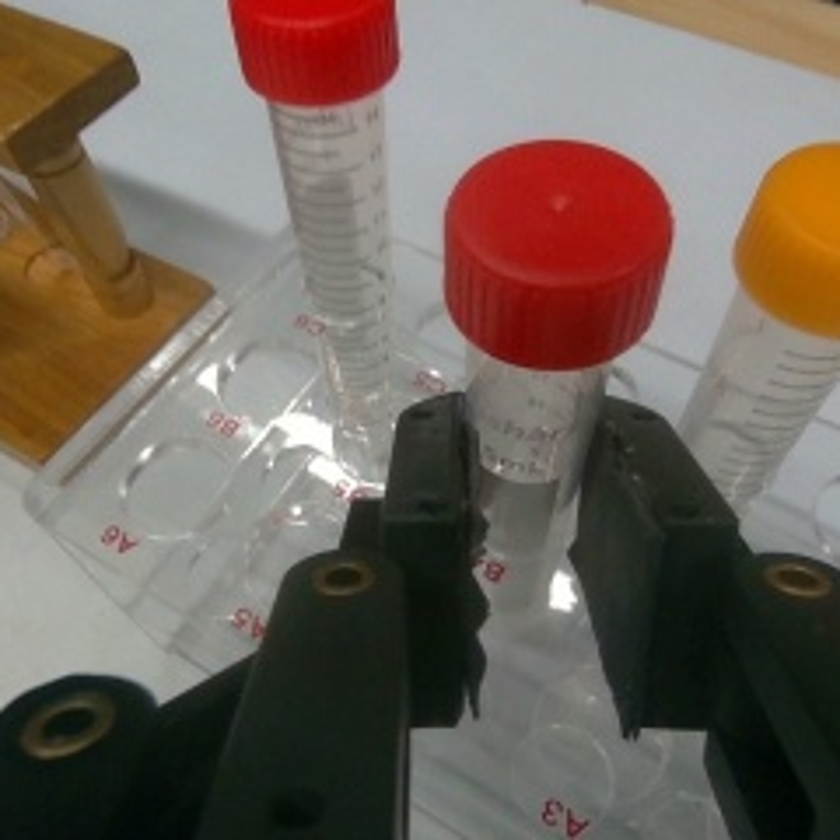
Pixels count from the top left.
Operator: Do you know how wide the red screw cap at (558, 208) is?
Robot: 1.6cm
